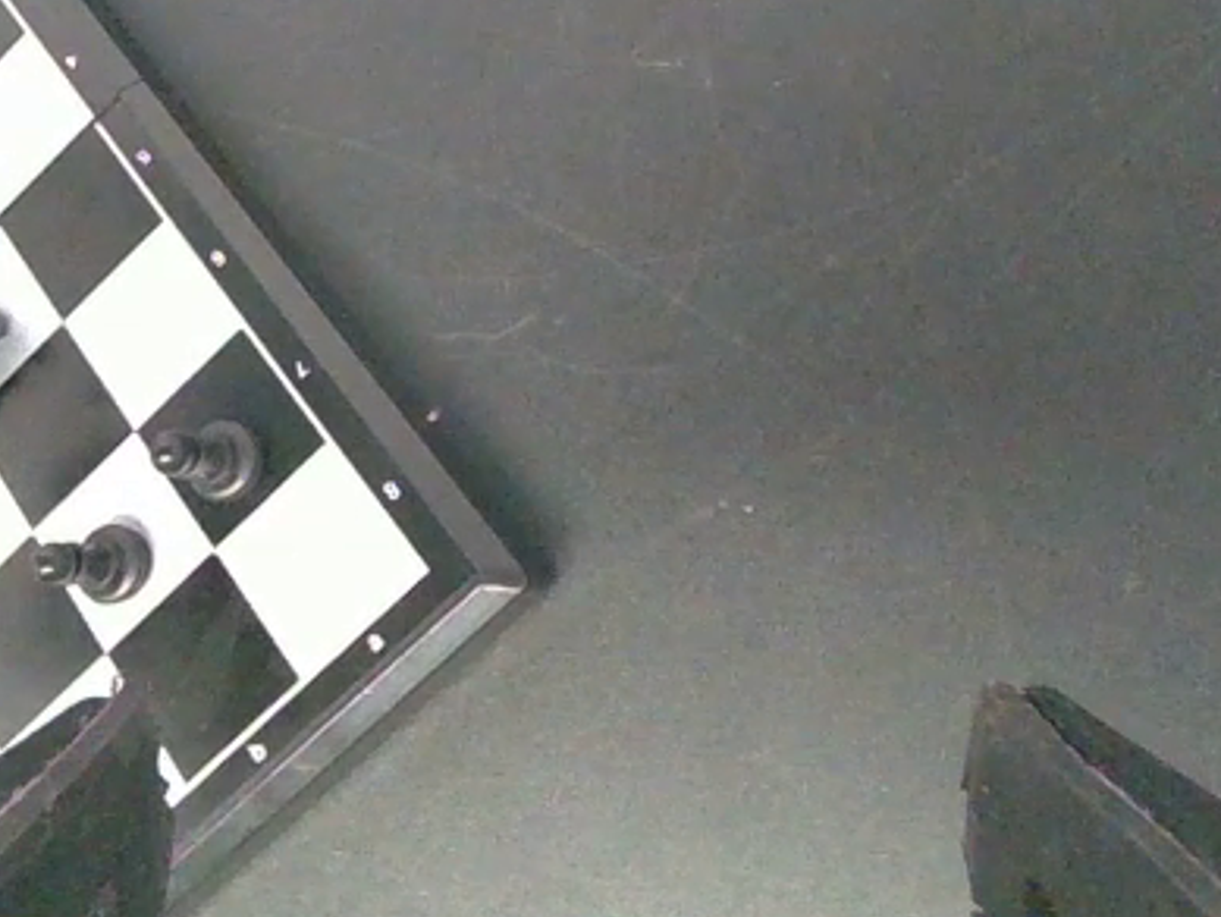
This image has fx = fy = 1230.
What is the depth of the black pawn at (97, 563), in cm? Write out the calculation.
Real size: about 2.1 cm
Edge pixels: (36, 563), (149, 563)
Size in pixels = 149 - 36 = 113 px
Distance from the camera = focal length * real size / size in pixels = 1230 * 2.1 / 113 = 22.9 cm
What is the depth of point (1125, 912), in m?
0.070
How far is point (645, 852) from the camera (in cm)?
21.8
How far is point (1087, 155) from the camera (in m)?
0.216
